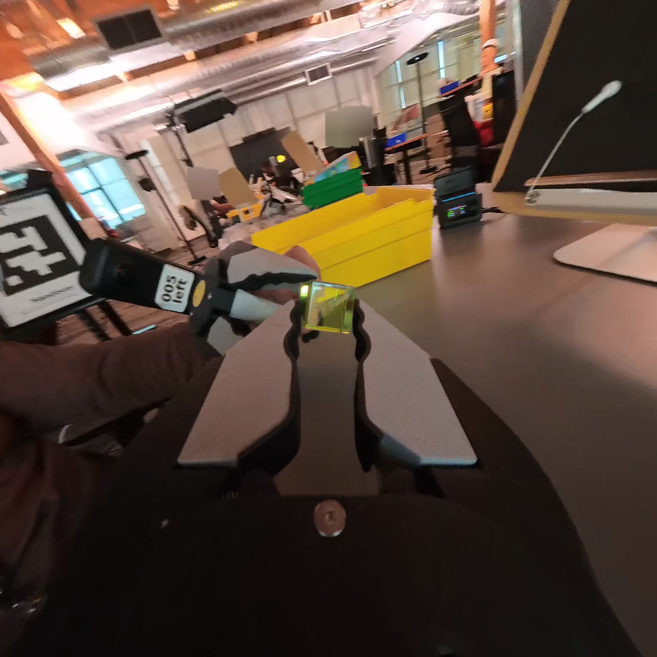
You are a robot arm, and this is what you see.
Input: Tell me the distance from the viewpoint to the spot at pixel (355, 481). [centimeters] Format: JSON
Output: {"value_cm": 18.8}
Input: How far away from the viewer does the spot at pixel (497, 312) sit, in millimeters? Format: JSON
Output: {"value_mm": 288}
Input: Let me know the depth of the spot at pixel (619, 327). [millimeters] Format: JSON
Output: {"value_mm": 226}
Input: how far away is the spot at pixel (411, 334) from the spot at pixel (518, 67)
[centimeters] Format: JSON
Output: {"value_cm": 85.6}
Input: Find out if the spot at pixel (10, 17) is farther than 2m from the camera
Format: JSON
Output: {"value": true}
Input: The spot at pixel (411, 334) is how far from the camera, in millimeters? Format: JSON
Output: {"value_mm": 300}
